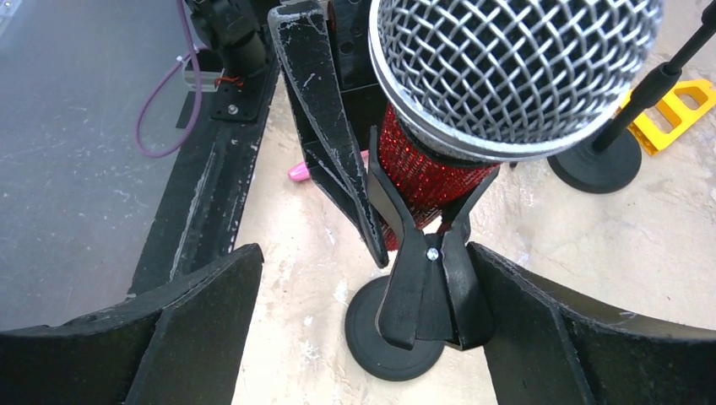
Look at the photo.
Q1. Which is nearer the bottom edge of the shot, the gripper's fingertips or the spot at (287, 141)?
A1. The gripper's fingertips

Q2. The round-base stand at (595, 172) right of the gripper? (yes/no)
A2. Yes

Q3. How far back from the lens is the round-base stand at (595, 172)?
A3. 44 cm

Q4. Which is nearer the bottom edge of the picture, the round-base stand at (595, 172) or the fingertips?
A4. The fingertips

